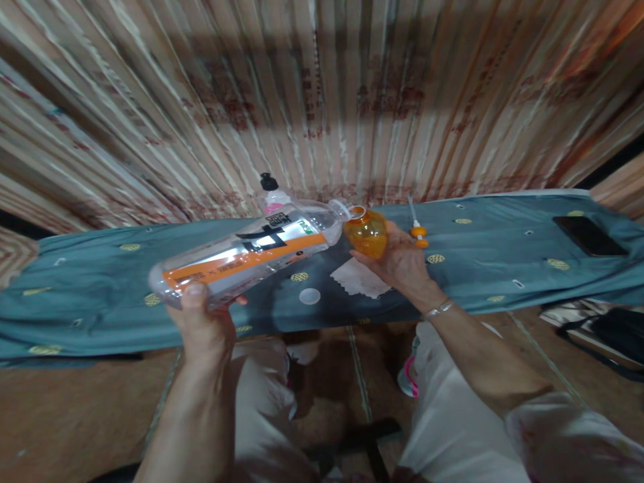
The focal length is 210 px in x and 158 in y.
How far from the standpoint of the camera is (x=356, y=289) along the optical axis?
0.421 meters

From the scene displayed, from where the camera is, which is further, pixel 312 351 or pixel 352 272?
pixel 312 351

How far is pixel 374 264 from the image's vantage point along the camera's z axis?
317mm

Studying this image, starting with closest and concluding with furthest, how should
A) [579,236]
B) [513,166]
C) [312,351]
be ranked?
1. [312,351]
2. [579,236]
3. [513,166]

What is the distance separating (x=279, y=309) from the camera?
1.342 feet

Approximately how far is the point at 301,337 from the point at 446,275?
593 mm

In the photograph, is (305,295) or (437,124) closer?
(305,295)

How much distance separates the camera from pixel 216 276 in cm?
21.7

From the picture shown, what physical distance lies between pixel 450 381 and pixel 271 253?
34.2cm

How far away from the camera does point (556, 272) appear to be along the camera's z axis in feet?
1.367

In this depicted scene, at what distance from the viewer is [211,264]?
214 mm

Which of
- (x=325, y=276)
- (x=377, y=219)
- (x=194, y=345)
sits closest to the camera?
(x=194, y=345)

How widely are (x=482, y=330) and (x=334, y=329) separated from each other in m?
0.601

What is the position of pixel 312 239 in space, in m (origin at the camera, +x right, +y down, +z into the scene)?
(-0.010, -0.003, 0.230)

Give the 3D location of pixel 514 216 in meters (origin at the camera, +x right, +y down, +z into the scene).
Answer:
(0.514, -0.089, 0.543)

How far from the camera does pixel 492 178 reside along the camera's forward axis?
97.7 cm

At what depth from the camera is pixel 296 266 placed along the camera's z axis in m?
0.491

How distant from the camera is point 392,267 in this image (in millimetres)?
292

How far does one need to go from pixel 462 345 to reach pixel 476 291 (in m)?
0.198

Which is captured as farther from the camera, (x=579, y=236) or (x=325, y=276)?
(x=579, y=236)

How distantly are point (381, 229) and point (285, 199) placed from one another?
0.852 feet

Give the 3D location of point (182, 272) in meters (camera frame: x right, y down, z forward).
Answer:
(-0.132, 0.039, 0.213)

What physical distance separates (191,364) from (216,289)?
0.102m
